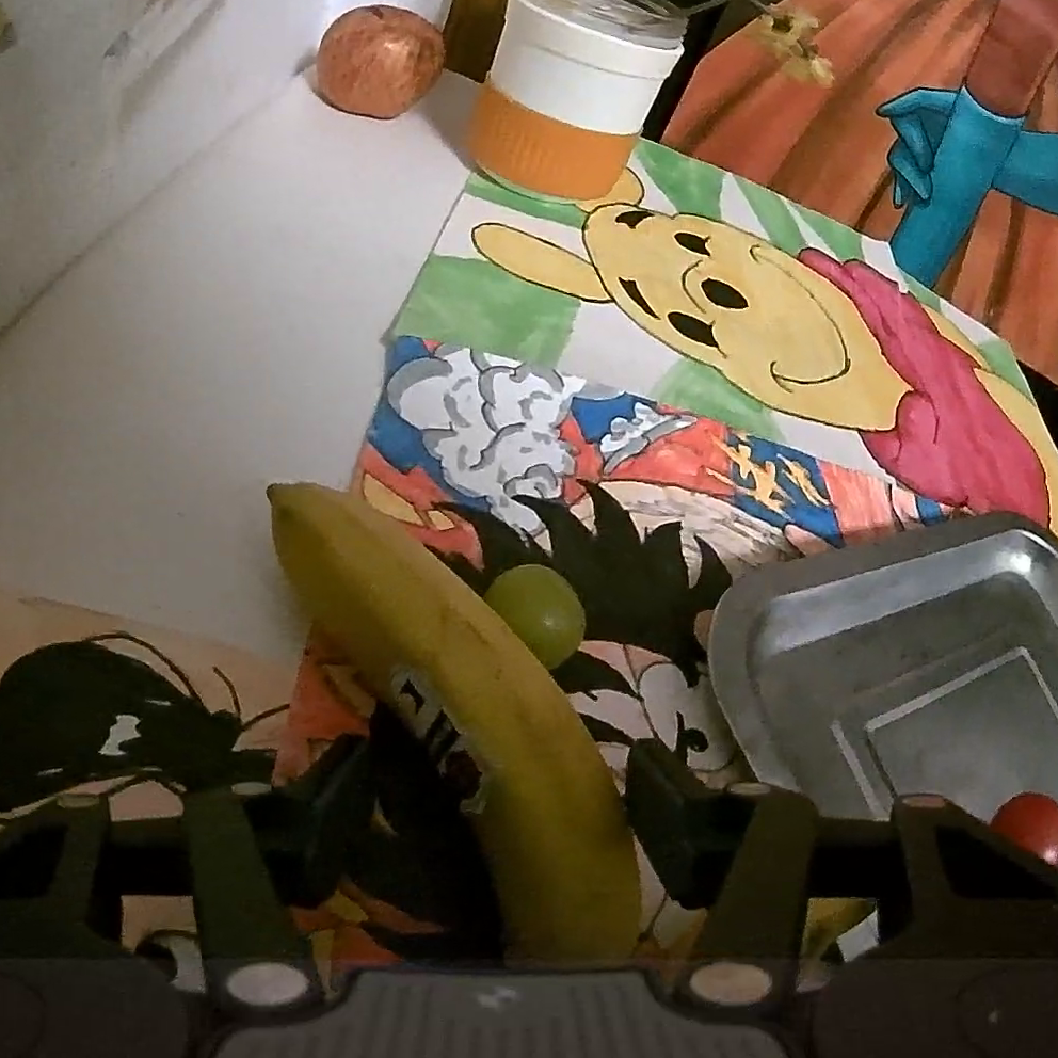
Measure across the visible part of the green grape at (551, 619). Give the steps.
Real size ≈ 2.5 cm
Edge pixels: (508, 570), (577, 648)
Size in the image = √((577 − 508)² + (648 − 570)²) = 104 px
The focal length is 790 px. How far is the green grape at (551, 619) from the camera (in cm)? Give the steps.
Distance from the camera = focal length × real size ÷ size in the image = 790 × 2.5 ÷ 104 = 19.0 cm
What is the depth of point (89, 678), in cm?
15.9
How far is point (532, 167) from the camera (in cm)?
33.6
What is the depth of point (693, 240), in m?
0.371
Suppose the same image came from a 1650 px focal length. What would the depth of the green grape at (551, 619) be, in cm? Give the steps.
Distance from the camera = focal length × real size ÷ size in the image = 1650 × 2.5 ÷ 104 = 39.7 cm
